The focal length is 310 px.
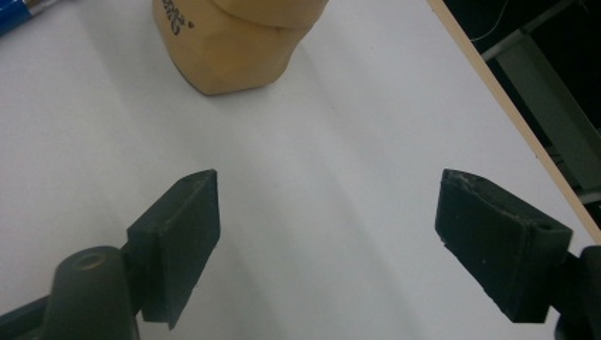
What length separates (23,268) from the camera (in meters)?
0.110

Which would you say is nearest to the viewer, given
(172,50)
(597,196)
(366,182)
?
(172,50)

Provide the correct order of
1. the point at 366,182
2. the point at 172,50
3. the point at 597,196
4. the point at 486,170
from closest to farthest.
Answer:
the point at 172,50 → the point at 366,182 → the point at 486,170 → the point at 597,196

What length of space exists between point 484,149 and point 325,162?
18.2cm

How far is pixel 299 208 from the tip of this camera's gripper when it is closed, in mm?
63

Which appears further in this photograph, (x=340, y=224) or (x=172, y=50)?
(x=340, y=224)

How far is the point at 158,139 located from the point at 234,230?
0.058 meters

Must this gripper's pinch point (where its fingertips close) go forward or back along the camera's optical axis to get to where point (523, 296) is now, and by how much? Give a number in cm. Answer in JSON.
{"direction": "back", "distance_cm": 5.0}

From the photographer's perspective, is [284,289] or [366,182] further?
[366,182]

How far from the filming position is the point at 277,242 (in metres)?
0.159

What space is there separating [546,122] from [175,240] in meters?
1.739

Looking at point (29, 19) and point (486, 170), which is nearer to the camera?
point (29, 19)

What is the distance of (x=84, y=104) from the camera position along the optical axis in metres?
0.141

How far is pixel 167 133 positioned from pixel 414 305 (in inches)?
6.72

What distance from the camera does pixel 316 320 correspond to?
6.05 inches

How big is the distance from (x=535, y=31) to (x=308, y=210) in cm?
158.3

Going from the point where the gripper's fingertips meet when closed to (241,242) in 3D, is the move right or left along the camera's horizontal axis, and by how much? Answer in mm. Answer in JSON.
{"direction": "left", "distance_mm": 37}

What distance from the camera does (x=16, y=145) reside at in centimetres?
12.3

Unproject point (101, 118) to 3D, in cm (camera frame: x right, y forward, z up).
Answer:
(-9.2, 14.2, 2.4)

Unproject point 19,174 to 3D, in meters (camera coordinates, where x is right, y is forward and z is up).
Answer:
(-0.110, 0.120, -0.002)

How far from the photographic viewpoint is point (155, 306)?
67mm

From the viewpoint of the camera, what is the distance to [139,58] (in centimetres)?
16.2

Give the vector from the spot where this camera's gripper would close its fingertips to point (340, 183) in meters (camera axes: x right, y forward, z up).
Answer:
(0.017, 0.080, -0.002)

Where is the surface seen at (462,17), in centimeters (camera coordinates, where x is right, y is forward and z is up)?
(79.4, 149.3, 74.1)

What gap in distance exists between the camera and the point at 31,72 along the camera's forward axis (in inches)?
5.32

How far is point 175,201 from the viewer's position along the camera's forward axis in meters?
0.076

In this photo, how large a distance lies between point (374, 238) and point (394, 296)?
0.035 metres
